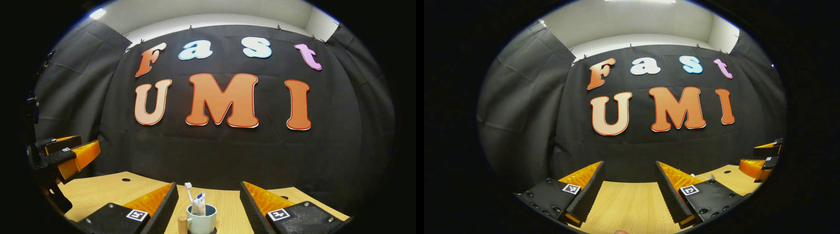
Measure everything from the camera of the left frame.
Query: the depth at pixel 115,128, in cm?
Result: The camera is 79.6 cm from pixel 115,128.
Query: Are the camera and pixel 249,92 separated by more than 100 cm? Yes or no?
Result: no
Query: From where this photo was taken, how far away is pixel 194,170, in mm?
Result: I'd say 619 mm.
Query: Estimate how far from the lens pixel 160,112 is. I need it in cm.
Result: Maybe 72.6 cm.
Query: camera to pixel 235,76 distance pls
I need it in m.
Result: Maybe 0.636 m.
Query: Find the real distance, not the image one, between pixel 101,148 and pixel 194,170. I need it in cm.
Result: My estimate is 78.5 cm.
